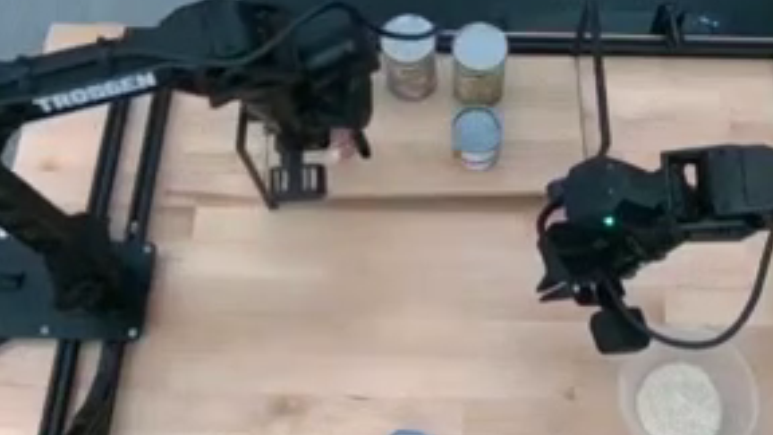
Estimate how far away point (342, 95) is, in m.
0.826
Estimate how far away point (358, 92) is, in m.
0.830
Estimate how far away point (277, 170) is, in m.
0.842
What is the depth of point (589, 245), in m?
0.799
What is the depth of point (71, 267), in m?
0.896
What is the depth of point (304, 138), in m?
0.866
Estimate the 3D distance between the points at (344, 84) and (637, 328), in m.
0.366
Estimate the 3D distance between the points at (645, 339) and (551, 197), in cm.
16.8
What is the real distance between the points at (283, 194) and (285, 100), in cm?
10.9
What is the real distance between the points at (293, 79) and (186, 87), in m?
0.087
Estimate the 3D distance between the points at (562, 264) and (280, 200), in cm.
28.2
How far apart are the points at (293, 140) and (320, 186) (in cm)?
5.6
